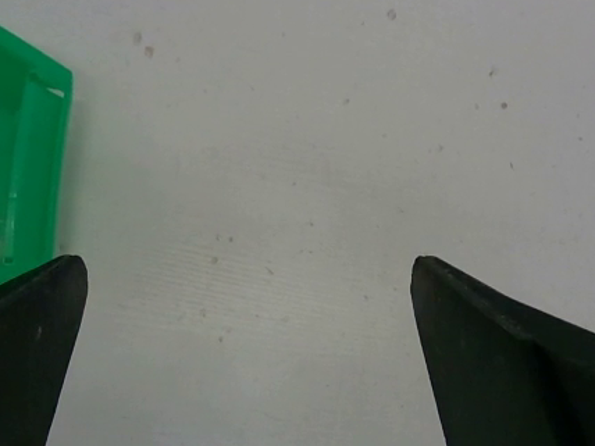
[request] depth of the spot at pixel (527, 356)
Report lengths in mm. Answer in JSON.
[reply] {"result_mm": 85}
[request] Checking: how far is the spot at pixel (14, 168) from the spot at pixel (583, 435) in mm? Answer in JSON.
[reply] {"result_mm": 257}
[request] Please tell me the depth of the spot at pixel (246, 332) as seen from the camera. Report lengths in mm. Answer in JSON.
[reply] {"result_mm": 317}
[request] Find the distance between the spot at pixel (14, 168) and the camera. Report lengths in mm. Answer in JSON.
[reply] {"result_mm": 254}
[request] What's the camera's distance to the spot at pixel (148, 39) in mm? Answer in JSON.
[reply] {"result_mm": 336}
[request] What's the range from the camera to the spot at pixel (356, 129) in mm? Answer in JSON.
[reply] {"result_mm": 370}
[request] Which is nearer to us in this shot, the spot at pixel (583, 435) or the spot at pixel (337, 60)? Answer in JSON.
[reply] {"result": "spot at pixel (583, 435)"}
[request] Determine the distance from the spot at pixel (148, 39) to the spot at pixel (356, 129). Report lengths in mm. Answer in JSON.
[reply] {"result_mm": 149}
